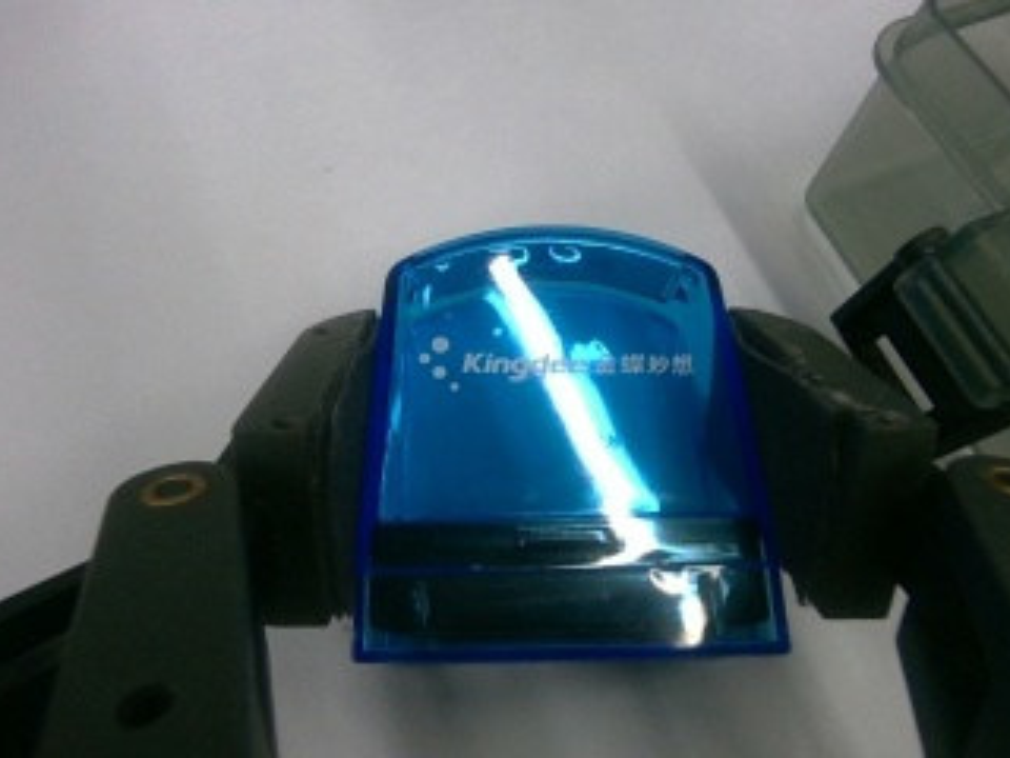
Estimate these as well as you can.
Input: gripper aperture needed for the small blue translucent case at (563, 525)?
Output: The width across the small blue translucent case at (563, 525) works out to 45 mm.
